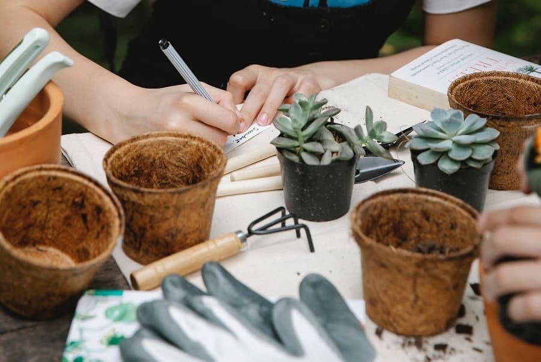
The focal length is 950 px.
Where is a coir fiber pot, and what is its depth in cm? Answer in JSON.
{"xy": [414, 257], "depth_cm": 68.1}
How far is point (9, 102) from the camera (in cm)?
76.9
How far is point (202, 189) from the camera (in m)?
0.757
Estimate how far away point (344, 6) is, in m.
1.165
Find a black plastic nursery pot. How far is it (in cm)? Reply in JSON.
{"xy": [455, 181], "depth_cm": 81.3}
